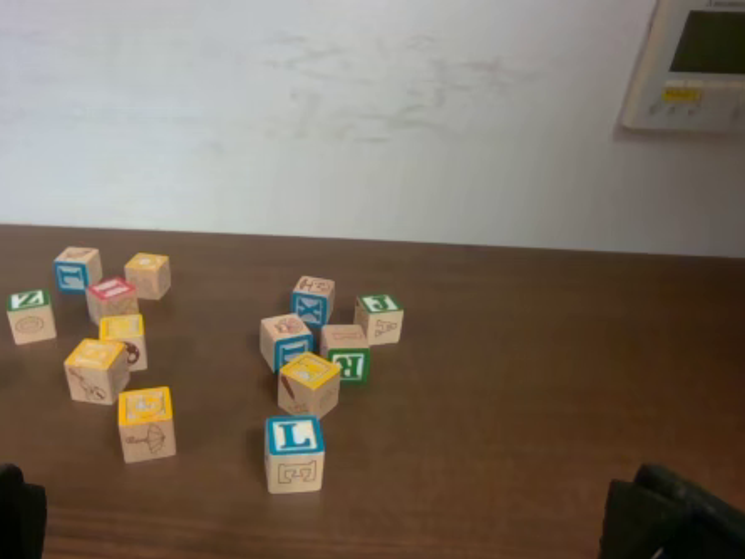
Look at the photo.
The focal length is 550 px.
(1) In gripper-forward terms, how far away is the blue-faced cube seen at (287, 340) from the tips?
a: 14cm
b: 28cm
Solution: b
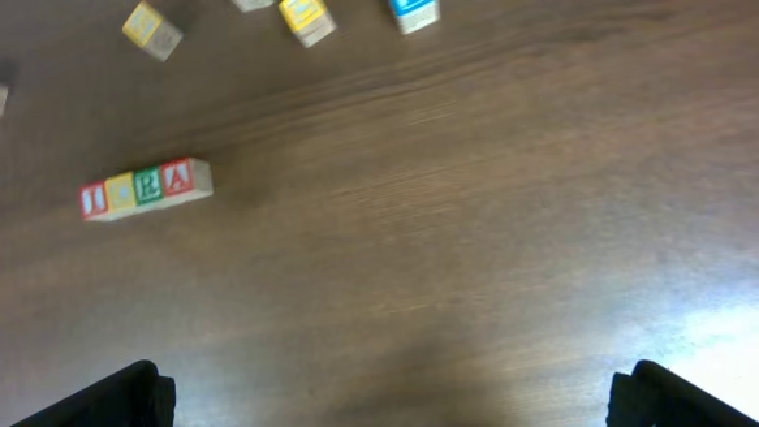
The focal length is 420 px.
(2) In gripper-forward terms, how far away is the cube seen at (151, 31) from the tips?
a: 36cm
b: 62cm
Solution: a
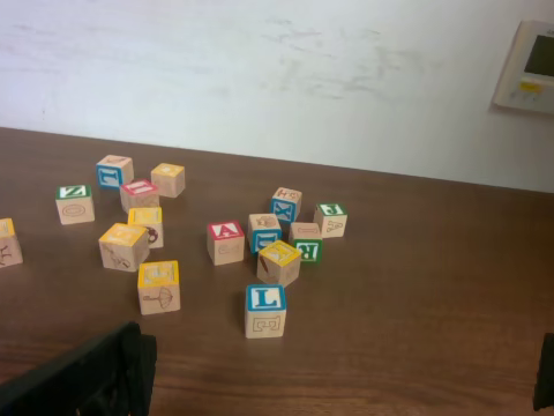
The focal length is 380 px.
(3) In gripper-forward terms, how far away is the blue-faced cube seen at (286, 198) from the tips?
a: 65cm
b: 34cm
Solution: b
